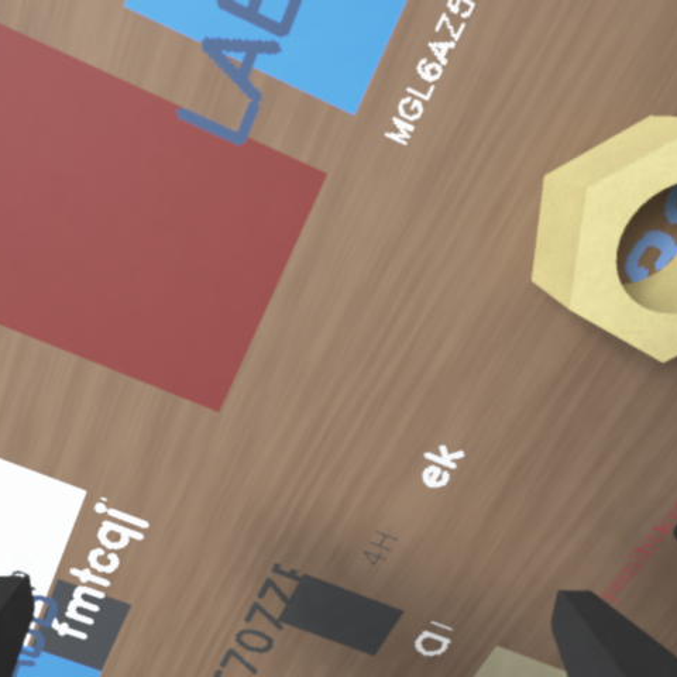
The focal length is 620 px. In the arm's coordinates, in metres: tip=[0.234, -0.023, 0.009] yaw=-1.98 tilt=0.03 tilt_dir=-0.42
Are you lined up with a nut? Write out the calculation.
Nut: at (600, 215)
Going straight down, the gripper lands at: (292, 427)
Gap right in the image ~ 0.055 m
Gap up in the image ~ 0.055 m
Image right, in the arm's axes = (cos(yaw), sin(yaw)) = (cos(-1.98), sin(-1.98)) = (-0.398, -0.917)
Image up, in the arm's axes = (-sin(yaw), cos(yaw)) = (0.917, -0.398)
Move = gap right * image right + gap up * image up = 0.055 * (-0.398, -0.917) + 0.055 * (0.917, -0.398) = (0.029, -0.072) m
Target = tip + move = (0.234, -0.023) + (0.029, -0.072) = (0.263, -0.095) m
Distance to move = sqrt(0.029**2 + (-0.072)**2) = 0.078 m
Lined up (within 0.02 m)? 0.078 >= 0.02, so no
